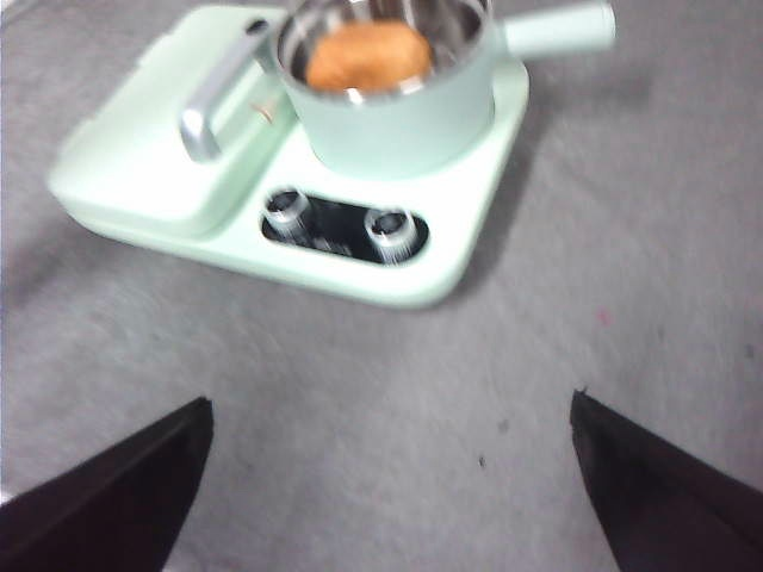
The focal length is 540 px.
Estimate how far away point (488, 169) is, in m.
0.400
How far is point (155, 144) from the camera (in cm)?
43.3
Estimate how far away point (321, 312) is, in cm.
42.5
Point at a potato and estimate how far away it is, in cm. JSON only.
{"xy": [367, 56], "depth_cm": 36.4}
